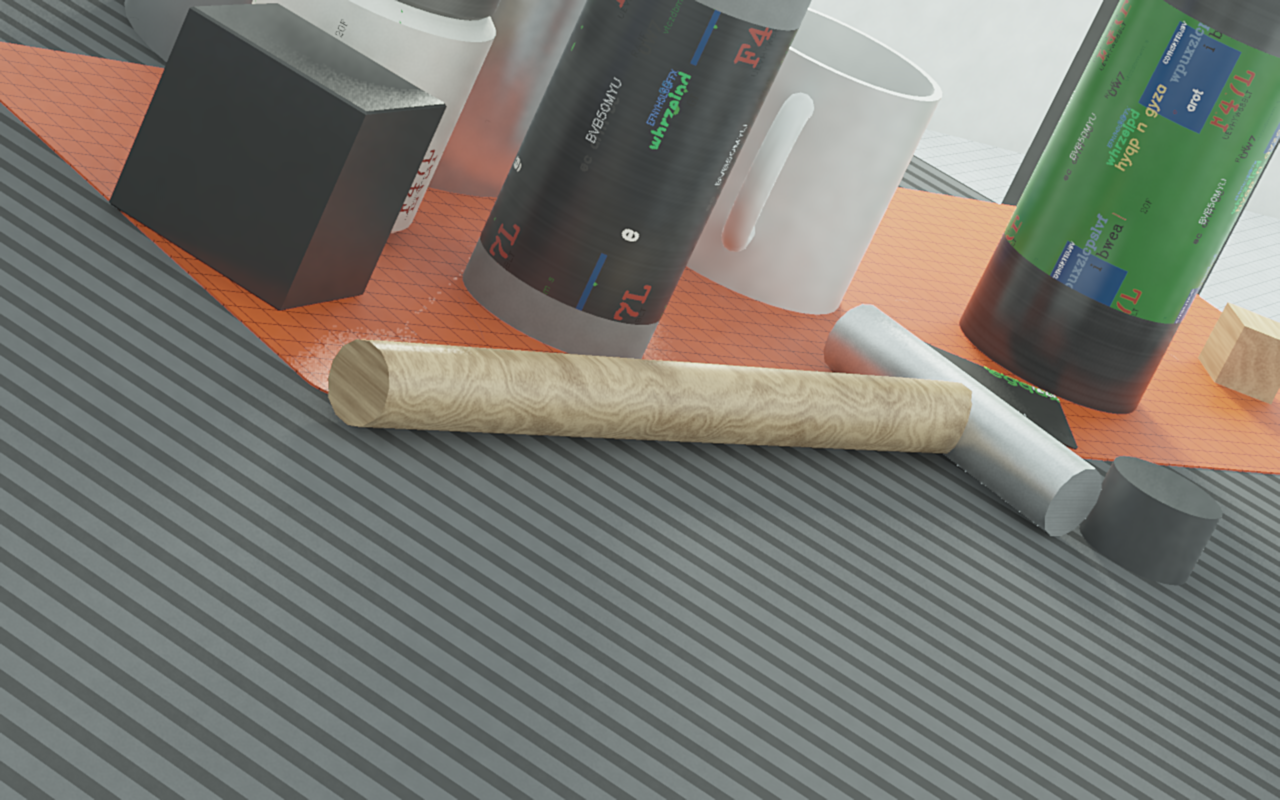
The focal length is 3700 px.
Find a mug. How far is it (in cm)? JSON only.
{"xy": [817, 169], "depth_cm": 131.8}
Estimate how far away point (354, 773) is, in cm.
85.5
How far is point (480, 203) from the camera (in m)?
1.296
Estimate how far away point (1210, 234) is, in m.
1.379
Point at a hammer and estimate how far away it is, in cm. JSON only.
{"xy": [730, 406], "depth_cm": 115.1}
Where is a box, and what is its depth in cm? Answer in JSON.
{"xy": [276, 154], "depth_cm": 110.2}
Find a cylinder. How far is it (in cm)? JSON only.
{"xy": [1151, 520], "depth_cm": 123.4}
